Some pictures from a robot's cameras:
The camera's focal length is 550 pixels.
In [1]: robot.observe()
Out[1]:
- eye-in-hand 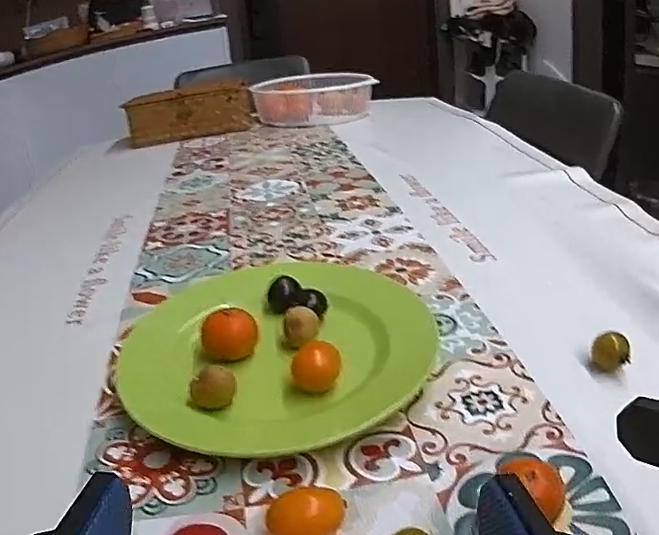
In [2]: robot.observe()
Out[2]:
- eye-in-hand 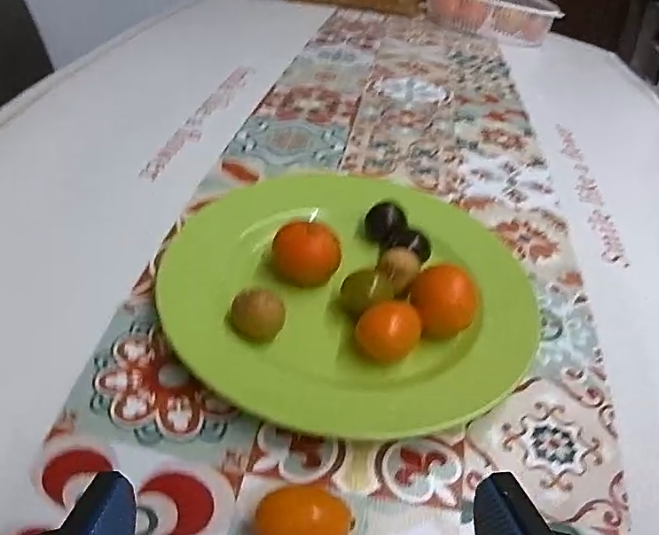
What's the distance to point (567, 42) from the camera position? 102.0 cm.
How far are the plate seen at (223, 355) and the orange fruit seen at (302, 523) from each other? 9.9 cm.
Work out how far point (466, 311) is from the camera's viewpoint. 28.0 cm.
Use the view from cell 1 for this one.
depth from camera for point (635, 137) 191.6 cm.
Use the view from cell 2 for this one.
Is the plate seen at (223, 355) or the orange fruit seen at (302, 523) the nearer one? The orange fruit.
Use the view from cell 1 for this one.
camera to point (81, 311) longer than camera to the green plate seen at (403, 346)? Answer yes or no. Yes.
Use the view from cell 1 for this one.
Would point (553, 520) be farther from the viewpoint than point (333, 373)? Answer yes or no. No.
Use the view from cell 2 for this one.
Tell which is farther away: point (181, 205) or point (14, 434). Point (181, 205).
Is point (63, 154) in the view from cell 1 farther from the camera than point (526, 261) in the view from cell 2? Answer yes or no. Yes.
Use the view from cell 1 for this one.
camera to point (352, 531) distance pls 24.1 cm.
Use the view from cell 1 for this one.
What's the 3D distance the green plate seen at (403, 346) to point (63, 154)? 195.5 cm.
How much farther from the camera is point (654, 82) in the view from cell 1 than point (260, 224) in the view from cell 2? 148.4 cm.
